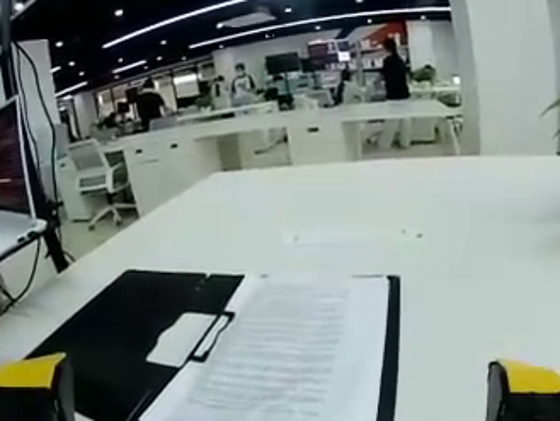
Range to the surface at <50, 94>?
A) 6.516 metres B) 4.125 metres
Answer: B)
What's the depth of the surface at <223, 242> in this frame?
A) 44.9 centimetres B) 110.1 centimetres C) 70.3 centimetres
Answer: C)
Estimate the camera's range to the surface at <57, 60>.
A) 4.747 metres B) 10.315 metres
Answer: A)
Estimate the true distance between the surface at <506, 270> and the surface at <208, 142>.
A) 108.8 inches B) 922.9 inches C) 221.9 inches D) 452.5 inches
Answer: A)
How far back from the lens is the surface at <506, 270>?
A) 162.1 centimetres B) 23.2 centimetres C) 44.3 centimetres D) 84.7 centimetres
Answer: C)
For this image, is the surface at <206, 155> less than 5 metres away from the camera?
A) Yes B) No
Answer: A)
